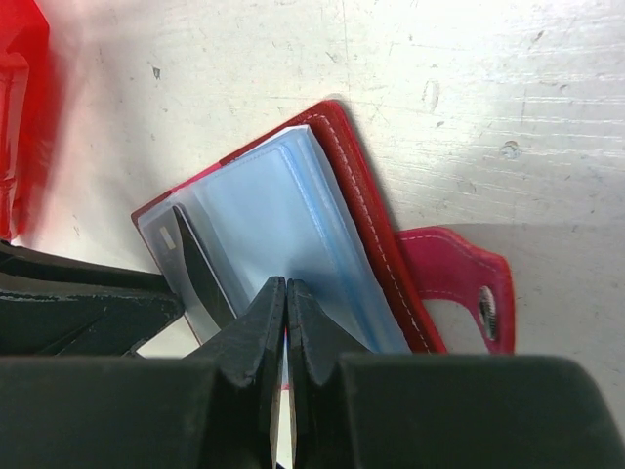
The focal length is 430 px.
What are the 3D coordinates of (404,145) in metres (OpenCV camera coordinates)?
(0.023, -0.023, 0.109)

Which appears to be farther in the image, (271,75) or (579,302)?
(271,75)

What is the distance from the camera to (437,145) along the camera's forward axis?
0.103 m

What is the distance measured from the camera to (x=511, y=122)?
0.091 m

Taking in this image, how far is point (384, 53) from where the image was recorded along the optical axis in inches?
4.01

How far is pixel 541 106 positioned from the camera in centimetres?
8.6

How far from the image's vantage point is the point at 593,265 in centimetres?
9.3

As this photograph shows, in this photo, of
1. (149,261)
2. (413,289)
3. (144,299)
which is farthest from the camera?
(149,261)

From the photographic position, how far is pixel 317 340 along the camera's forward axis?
0.088 metres

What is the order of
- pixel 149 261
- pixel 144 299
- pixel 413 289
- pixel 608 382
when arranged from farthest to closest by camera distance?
pixel 149 261 → pixel 144 299 → pixel 413 289 → pixel 608 382

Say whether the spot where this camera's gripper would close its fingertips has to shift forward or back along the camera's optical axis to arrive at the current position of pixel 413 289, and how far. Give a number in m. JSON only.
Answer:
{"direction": "back", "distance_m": 0.024}

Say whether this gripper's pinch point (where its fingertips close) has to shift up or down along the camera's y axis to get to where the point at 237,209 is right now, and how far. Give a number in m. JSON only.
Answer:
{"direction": "up", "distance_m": 0.027}

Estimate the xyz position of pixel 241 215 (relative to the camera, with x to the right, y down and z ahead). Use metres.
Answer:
(-0.026, -0.007, 0.156)

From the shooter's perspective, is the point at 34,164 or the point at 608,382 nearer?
the point at 608,382

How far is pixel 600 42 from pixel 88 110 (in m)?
0.220

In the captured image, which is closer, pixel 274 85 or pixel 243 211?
pixel 274 85

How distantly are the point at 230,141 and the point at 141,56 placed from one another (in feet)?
0.180

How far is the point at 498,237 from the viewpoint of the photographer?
104 mm

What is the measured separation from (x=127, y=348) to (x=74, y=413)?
0.631 feet

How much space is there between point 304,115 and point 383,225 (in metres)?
0.039

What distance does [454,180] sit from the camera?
0.105m

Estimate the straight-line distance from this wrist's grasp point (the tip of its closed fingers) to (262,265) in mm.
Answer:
15

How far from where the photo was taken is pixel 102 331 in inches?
7.53

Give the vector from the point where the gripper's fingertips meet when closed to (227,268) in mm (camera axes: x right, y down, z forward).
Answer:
(-27, -4, 30)

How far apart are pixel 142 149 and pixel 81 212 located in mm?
126

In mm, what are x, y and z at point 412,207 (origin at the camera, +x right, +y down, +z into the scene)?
(27, -7, 116)

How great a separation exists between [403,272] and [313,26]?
7.1 centimetres
